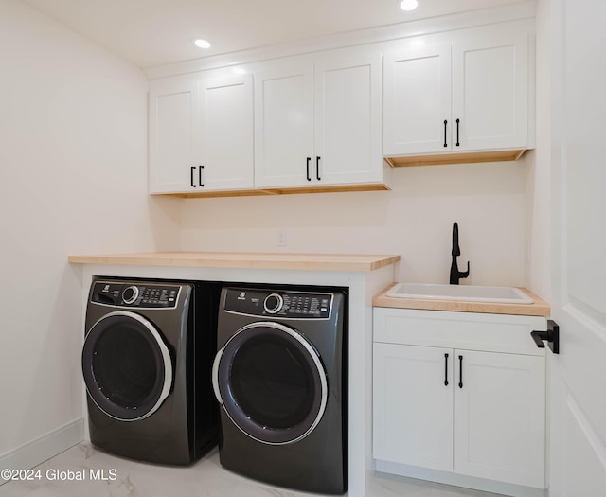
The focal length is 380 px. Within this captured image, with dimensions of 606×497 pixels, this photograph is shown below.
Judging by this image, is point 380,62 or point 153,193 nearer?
point 380,62

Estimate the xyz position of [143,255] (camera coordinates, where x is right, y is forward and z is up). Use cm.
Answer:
(-98, 232, -4)

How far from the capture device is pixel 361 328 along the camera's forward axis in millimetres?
1650

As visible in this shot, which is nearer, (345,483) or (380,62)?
(345,483)

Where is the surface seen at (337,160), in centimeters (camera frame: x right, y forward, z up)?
(21, 226, 52)

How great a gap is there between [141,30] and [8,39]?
645mm

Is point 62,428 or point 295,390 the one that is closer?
point 295,390

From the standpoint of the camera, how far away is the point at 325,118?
2268mm

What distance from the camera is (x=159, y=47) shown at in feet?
7.79

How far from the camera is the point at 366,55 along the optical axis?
7.18ft

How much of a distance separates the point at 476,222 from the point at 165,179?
2.09 metres

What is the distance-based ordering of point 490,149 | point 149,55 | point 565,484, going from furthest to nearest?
point 149,55, point 490,149, point 565,484

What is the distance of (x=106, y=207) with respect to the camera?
2379 millimetres

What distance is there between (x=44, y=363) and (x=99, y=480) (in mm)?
665

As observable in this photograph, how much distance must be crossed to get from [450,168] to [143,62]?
2155 mm

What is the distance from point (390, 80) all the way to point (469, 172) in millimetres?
740

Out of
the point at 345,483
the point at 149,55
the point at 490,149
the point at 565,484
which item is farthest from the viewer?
the point at 149,55

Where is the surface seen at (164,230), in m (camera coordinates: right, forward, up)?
(-1.06, 2.88, 0.14)

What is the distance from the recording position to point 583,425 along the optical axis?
2.39ft

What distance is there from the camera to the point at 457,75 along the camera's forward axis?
203 centimetres

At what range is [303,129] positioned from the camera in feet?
7.61

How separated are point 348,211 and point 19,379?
6.81 ft

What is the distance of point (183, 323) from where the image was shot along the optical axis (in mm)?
1848
